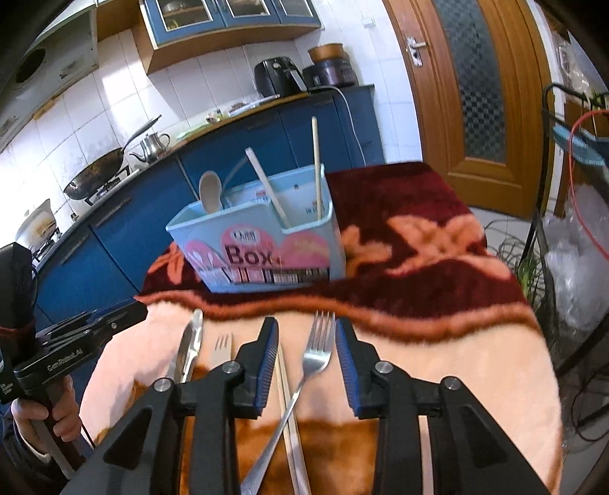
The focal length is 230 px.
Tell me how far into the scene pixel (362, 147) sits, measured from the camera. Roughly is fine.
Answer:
1271mm.
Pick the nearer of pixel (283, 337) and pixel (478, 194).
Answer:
Pixel (283, 337).
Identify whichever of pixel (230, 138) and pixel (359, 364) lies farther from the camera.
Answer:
Pixel (230, 138).
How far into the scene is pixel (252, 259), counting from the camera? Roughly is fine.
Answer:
243mm.
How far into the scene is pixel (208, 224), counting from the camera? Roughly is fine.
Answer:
218mm.
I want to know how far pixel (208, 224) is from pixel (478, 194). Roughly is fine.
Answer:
1446mm.
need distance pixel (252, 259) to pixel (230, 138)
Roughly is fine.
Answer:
729mm.
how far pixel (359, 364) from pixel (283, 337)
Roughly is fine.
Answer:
138mm.
